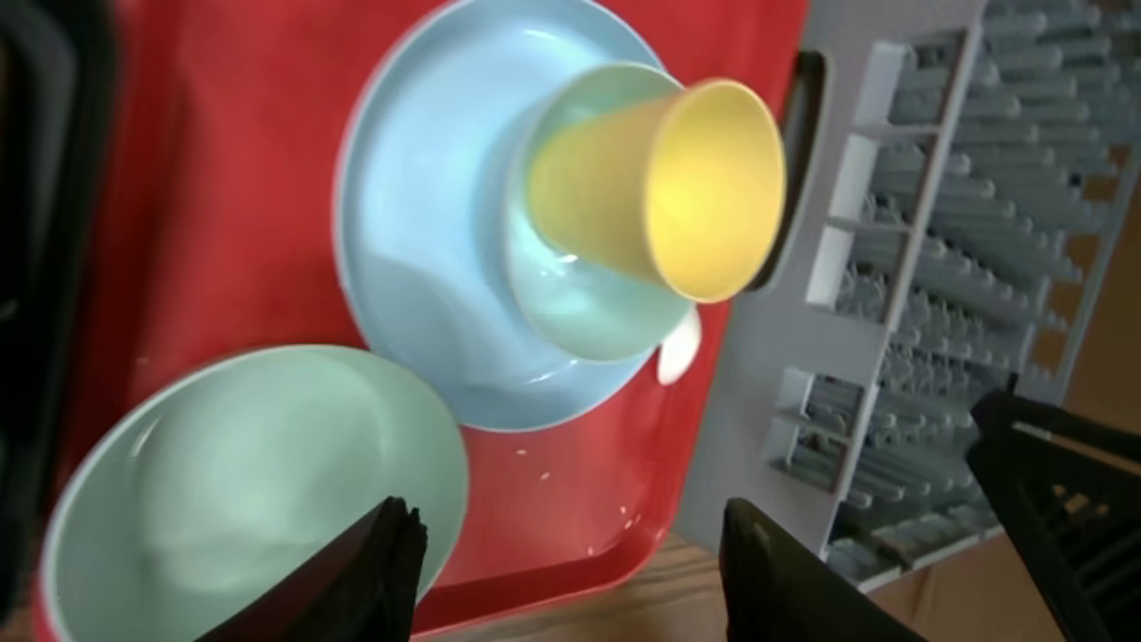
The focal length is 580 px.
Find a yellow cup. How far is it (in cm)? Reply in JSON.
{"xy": [671, 195], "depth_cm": 25.6}
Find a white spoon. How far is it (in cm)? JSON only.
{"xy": [680, 350], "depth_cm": 33.8}
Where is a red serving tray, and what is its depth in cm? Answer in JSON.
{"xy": [211, 273], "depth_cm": 19.0}
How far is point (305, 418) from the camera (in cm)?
21.8
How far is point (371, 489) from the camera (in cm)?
23.8
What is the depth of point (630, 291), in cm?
27.9
